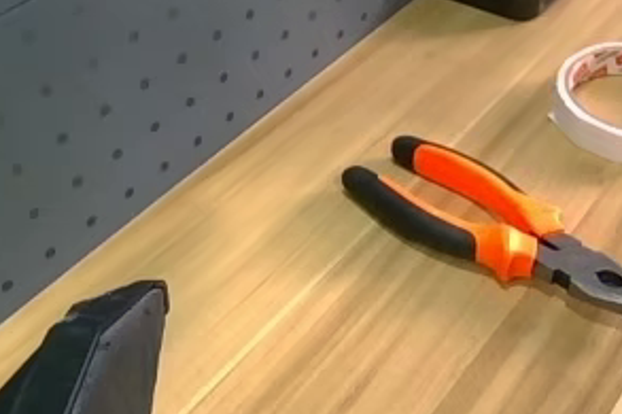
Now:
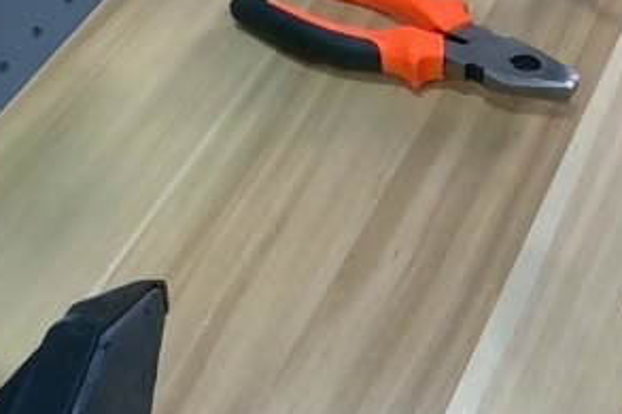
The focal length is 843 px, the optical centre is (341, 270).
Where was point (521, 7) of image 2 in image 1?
[608, 224]
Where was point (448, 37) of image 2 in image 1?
[541, 241]
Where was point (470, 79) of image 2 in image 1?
[555, 283]
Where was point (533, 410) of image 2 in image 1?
out of view
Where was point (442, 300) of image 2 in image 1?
out of view
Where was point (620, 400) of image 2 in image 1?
out of view
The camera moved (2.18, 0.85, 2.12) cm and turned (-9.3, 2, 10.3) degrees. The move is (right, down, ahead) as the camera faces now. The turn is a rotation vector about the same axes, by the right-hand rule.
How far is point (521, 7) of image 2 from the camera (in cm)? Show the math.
In image 1: (608, 224)
Lens distortion: small
With the camera's turn undone = (608, 224) rotated by (9.3, -2, -10.3) degrees = (558, 40)
Shift in x = 558 - 521 = 37 px
Pixels from centre = 558 - 341 = 217 px
Depth = (focal length · move right - pixels from centre · move ahead) / shift = (843 · 2.18 - 217 · 2.12) / 37 = (1837.74 - 460.04) / 37 = 1377.7 / 37 = 37.2 cm
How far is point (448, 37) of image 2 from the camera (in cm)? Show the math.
In image 1: (541, 241)
Lens distortion: small
With the camera's turn undone = (541, 241) rotated by (9.3, -2, -10.3) degrees = (493, 70)
Shift in x = 493 - 448 = 45 px
Pixels from centre = 493 - 341 = 152 px
Depth = (focal length · move right - pixels from centre · move ahead) / shift = (843 · 2.18 - 152 · 2.12) / 45 = (1837.74 - 322.24) / 45 = 1515.5 / 45 = 33.7 cm
